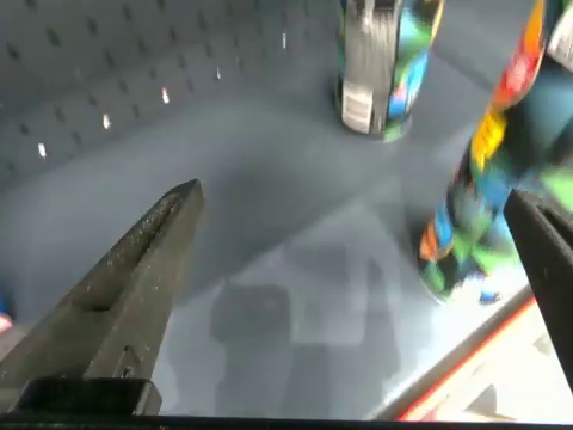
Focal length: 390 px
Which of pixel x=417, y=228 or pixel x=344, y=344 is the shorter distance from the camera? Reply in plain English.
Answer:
That would be pixel x=344, y=344.
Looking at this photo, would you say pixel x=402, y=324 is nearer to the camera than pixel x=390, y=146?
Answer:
Yep
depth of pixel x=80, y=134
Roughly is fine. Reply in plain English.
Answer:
The camera is 303 mm from pixel x=80, y=134.
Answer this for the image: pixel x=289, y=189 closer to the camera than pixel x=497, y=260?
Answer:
Nope
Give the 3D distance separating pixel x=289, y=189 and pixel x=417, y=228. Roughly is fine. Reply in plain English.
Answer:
About 98 mm.
